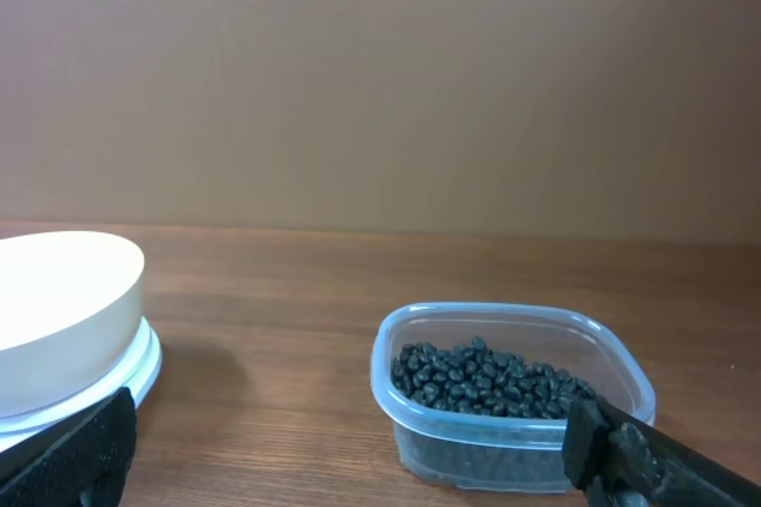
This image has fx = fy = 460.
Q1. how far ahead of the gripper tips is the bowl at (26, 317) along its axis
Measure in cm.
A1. 23.2cm

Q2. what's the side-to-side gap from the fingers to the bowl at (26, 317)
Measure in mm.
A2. 264mm left

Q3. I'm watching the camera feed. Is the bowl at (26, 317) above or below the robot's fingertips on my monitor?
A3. Above

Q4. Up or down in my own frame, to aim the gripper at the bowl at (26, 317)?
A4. Down

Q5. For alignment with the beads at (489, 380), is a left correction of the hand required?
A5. Nope

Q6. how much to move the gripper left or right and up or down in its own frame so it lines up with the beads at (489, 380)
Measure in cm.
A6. 8.2cm right, then 12.1cm down

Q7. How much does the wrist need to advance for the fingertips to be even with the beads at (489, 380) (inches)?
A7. 6.2in

